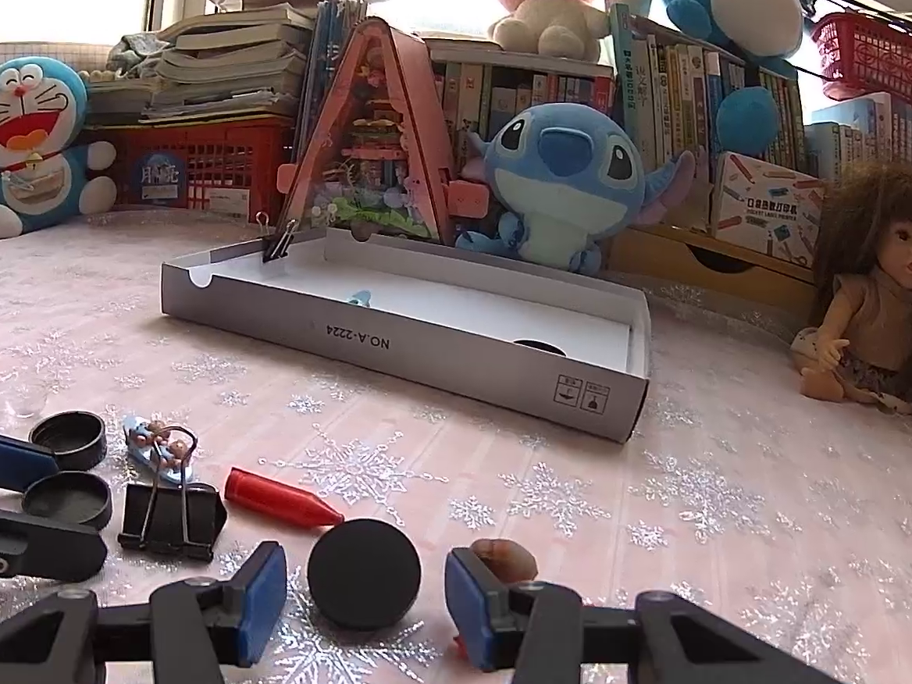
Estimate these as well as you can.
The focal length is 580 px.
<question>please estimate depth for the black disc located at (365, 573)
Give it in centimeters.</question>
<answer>Its depth is about 15 cm.</answer>
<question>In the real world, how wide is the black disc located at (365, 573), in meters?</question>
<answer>0.03 m</answer>
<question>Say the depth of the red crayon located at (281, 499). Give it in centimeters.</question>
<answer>19 cm or so.</answer>
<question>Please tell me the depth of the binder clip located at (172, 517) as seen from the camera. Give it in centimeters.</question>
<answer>The binder clip located at (172, 517) sits about 18 cm away.</answer>
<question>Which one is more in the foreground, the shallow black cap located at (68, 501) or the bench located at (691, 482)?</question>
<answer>the shallow black cap</answer>
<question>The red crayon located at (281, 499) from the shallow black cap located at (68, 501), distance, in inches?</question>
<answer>Roughly 3 in in a straight line.</answer>
